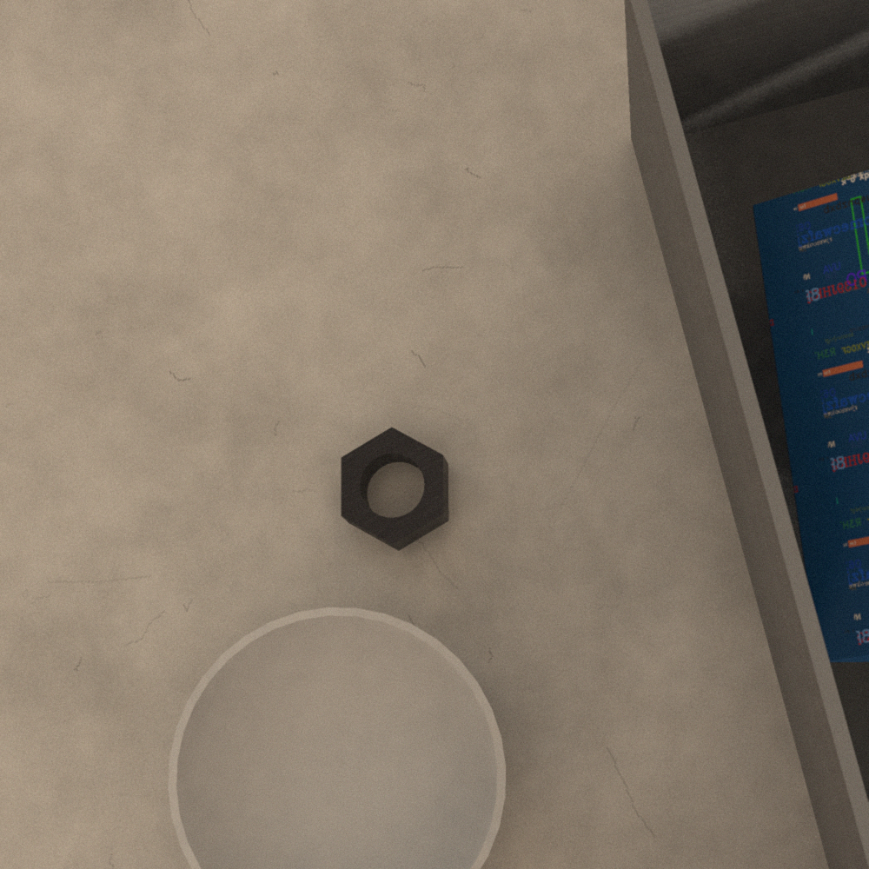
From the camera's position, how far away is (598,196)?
2.800 ft

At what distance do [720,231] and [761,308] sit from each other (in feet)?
0.11

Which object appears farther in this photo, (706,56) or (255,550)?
(255,550)

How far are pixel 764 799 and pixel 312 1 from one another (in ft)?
1.18

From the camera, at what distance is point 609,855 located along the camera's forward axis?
80.9 centimetres

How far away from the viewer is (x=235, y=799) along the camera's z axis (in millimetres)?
812

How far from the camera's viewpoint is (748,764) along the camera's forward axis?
2.657 ft

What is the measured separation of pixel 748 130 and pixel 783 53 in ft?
0.21

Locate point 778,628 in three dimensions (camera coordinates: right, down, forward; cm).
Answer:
(11.7, 6.6, 74.7)

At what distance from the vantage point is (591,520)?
832 mm

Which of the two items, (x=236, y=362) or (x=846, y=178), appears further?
(x=236, y=362)

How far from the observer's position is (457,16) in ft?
2.86

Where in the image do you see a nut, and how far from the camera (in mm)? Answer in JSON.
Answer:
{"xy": [383, 455], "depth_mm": 825}

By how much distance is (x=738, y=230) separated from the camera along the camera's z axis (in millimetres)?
842

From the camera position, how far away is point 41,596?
0.85 metres

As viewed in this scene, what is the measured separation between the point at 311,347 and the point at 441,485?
8.1cm

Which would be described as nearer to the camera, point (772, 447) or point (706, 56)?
point (706, 56)

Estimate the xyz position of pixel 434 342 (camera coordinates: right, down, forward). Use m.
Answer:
(0.000, -0.035, 0.850)
